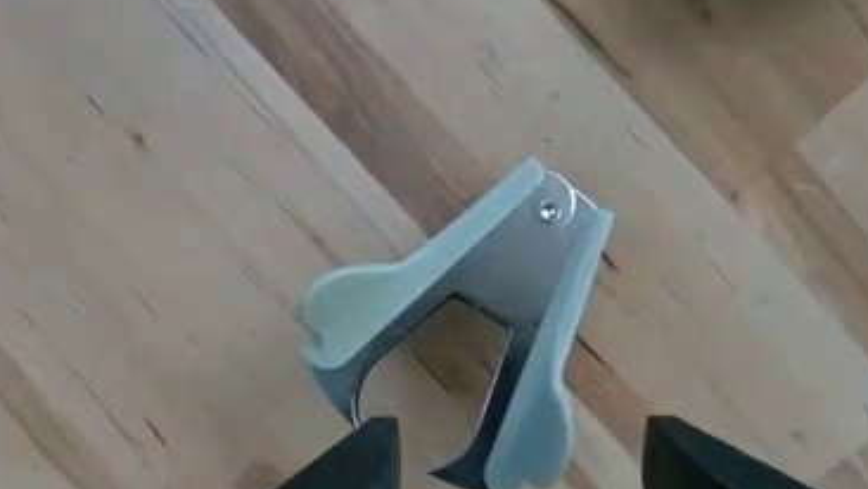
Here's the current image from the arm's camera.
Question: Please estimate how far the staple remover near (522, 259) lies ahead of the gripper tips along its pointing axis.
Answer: 0.028 m

